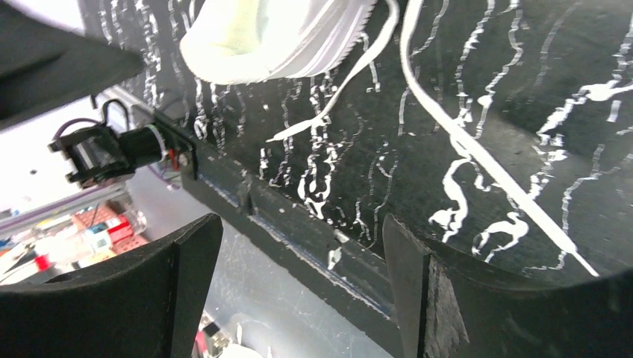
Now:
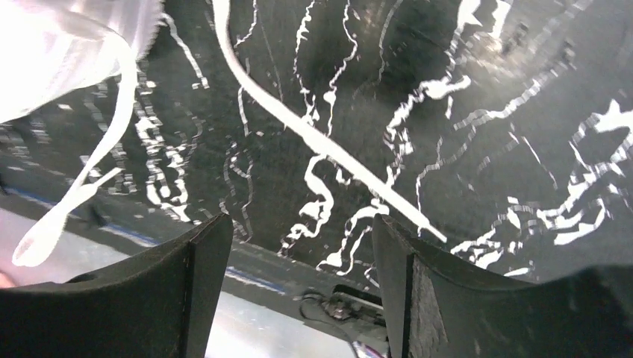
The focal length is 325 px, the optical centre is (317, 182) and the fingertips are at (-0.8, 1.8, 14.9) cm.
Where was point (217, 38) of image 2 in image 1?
[399, 50]
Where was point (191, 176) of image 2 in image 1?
[339, 172]
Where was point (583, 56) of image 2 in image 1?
out of view
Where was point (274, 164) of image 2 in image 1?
[417, 165]
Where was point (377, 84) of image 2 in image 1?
[534, 88]
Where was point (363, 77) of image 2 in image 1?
[522, 81]
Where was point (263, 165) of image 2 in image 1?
[406, 166]
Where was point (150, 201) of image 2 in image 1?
[297, 195]
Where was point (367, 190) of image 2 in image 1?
[506, 201]
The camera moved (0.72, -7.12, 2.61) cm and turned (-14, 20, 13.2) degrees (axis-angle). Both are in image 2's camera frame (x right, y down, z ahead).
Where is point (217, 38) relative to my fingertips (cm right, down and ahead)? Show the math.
In image 1: (399, 50)
Lens distortion: small
With the camera's turn undone = (399, 50) rotated by (14, -20, -13.2) degrees = (241, -57)
Shift in y = -57 - 38 = -95 px
Pixels from centre = -57 - 182 = -239 px
Depth = (focal length · move down - pixels from centre · move ahead) / shift = (325 · (-7.12) - (-239) · 2.61) / (-95) = (-2314 - (-623.79)) / (-95) = -1690.21 / (-95) = 17.8 cm
Right of the camera = (x - centre x) · depth / focal length = (217 - 317) · 17.8 / 325 = -5.5 cm
Down from the camera = (y - centre y) · depth / focal length = (38 - 182) · 17.8 / 325 = -7.9 cm
From the fingertips = (right, down, depth) - fingertips = (-5.5, -7.9, 17.8) - (-0.8, 1.8, 14.9) = (-4.7, -9.7, 2.9) cm
Is that point where the fingertips would close? no
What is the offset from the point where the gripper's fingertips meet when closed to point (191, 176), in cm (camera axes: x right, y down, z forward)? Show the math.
In image 1: (339, 172)
Lens distortion: small
With the camera's turn undone = (339, 172) rotated by (14, -20, -13.2) degrees = (209, 97)
Shift in y = 97 - 176 = -79 px
Pixels from centre = 97 - 182 = -85 px
Depth = (focal length · move down - pixels from centre · move ahead) / shift = (325 · (-7.12) - (-85) · 2.61) / (-79) = (-2314 - (-221.85)) / (-79) = -2092.15 / (-79) = 26.5 cm
Right of the camera = (x - centre x) · depth / focal length = (191 - 317) · 26.5 / 325 = -10.3 cm
Down from the camera = (y - centre y) · depth / focal length = (176 - 182) · 26.5 / 325 = -0.5 cm
From the fingertips = (right, down, depth) - fingertips = (-10.3, -0.5, 26.5) - (-0.8, 1.8, 14.9) = (-9.5, -2.3, 11.6) cm
Is that point where the fingertips would close? no
